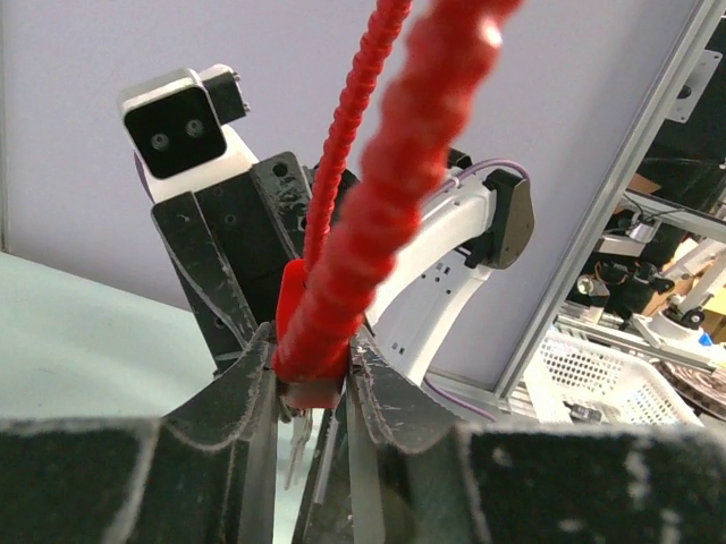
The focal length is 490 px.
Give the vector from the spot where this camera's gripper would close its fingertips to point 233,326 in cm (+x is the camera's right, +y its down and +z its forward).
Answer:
(-3.6, 0.2, 3.4)

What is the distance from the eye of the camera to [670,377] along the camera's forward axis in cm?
136.6

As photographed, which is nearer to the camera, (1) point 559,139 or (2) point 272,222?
(2) point 272,222

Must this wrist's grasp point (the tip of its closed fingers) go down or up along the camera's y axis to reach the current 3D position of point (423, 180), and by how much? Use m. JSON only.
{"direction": "up", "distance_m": 0.033}

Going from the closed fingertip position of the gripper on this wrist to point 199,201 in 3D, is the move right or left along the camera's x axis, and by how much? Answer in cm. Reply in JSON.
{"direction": "left", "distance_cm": 6.5}

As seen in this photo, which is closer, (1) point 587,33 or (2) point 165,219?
(2) point 165,219

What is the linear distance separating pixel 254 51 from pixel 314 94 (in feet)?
0.37

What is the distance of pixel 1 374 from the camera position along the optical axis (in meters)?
0.61

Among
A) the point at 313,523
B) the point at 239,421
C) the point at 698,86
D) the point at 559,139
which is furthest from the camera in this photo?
the point at 698,86

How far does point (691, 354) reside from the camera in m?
1.30

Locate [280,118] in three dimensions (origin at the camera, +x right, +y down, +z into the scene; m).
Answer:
(-0.134, -0.247, 0.776)

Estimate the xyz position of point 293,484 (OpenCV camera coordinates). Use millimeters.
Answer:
(-88, 266, 603)

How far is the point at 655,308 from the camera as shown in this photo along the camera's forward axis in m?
1.35

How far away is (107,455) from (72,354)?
0.78 metres

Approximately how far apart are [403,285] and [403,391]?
1.095ft

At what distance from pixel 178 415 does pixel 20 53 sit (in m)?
0.96

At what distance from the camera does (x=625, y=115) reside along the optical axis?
73.5cm

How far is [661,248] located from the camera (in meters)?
1.18

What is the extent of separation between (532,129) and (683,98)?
278 mm

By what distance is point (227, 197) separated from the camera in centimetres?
23.2

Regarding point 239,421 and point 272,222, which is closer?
point 239,421

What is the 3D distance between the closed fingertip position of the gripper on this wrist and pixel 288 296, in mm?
17

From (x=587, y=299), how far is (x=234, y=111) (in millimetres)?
1254

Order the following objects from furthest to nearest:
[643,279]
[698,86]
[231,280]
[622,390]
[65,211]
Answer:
[643,279] → [622,390] → [65,211] → [698,86] → [231,280]

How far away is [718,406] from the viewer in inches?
58.39

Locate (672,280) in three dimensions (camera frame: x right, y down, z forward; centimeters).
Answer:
(75.4, 2.1, 125.5)

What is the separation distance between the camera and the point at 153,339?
0.77m
